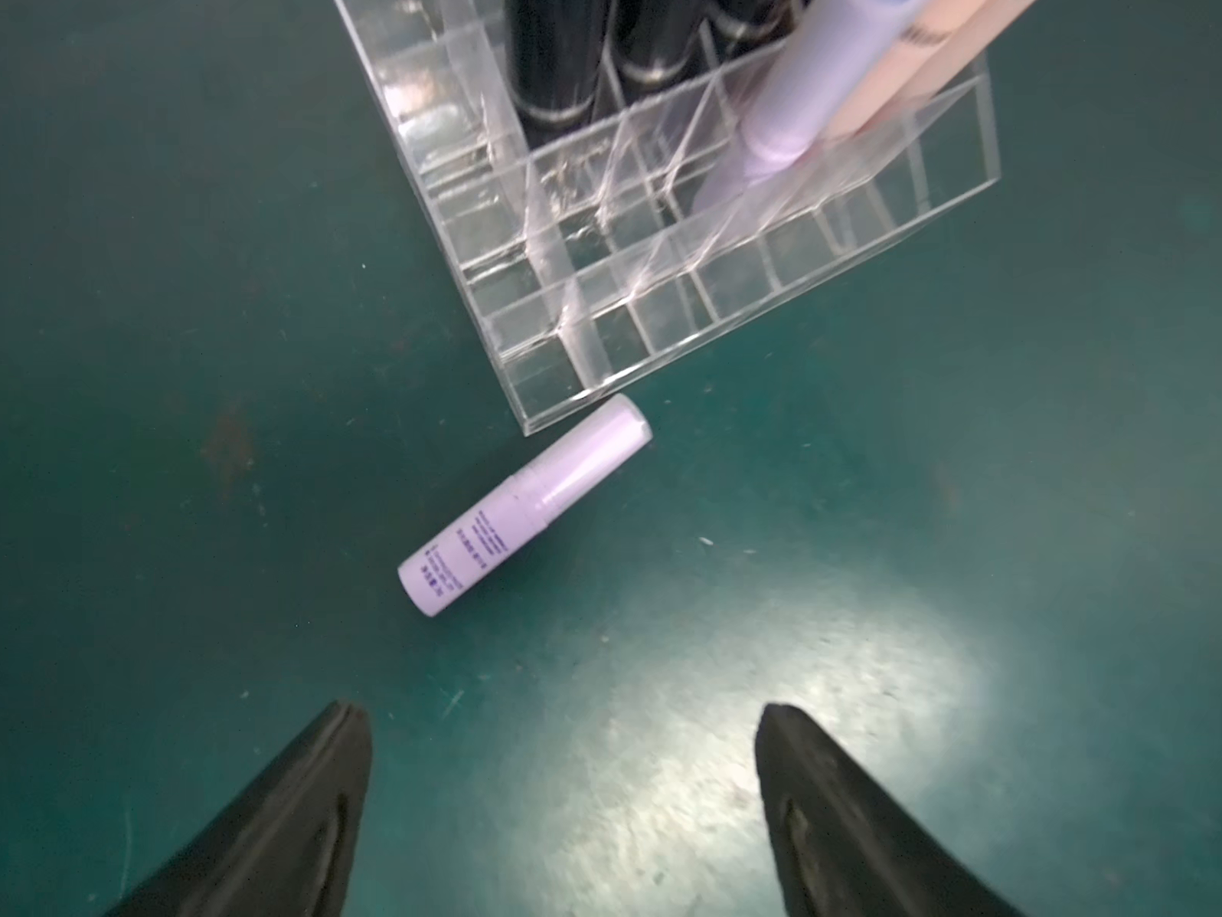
From the mat seen at (75, 396) to the lipstick seen at (522, 518) it is 13.4 cm.
The real width of the lipstick seen at (522, 518) is roughly 1.7 cm.
A ruler laid along the lipstick seen at (522, 518) would read about 8.0 cm.
The distance between the lens and the organizer seen at (631, 315) is 16.4 cm.
